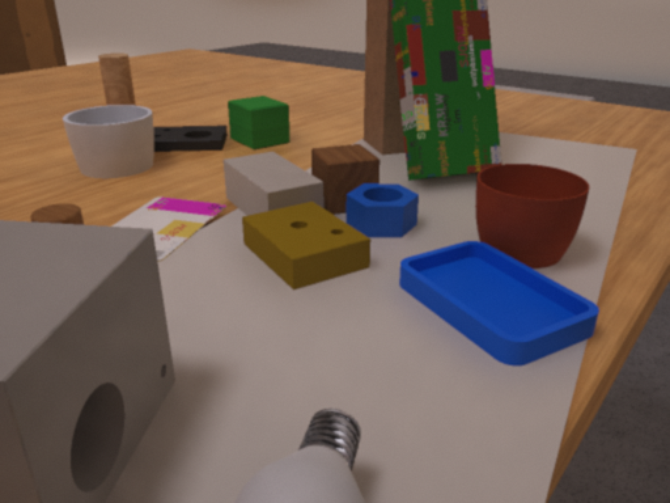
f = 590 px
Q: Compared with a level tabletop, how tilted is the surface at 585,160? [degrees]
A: Roughly 0 degrees
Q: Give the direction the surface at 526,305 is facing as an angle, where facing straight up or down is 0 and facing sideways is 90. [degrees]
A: Roughly 0 degrees
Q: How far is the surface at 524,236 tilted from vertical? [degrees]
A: Roughly 9 degrees
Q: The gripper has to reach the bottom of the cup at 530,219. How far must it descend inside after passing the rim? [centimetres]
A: Roughly 3.8 centimeters
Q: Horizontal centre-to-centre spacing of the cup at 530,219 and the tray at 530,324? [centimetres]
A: Roughly 6.7 centimeters
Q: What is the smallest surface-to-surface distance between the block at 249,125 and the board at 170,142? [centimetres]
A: Roughly 0.4 centimeters
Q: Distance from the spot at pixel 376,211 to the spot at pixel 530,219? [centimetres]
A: Roughly 8.9 centimeters
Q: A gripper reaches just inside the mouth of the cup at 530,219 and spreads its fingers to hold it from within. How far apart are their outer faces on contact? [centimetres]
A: Roughly 5.6 centimeters
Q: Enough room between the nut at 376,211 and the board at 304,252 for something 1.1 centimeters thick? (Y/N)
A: Y
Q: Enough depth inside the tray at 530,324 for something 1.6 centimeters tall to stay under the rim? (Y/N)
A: N
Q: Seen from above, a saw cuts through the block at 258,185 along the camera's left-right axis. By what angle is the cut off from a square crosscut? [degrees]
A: Roughly 30 degrees
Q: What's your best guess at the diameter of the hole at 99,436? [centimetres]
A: Roughly 3.1 centimeters
